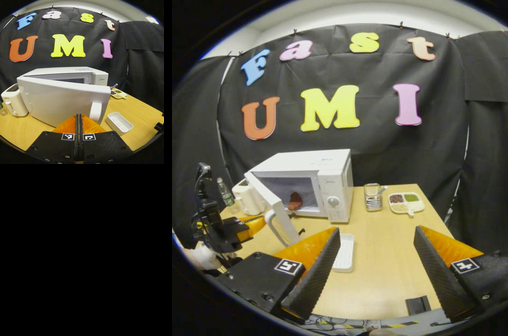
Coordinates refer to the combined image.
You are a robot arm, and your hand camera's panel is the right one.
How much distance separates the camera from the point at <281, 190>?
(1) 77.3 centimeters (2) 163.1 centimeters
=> 1
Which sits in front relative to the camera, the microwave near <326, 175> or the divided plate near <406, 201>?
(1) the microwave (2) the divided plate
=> 1
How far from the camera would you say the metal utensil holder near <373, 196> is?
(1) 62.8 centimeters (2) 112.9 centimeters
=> 1
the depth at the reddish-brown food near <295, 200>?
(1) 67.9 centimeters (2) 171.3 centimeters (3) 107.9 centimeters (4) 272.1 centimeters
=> 1
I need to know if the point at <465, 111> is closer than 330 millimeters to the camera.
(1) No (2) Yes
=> 1
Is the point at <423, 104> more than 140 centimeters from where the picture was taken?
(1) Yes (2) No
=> 2
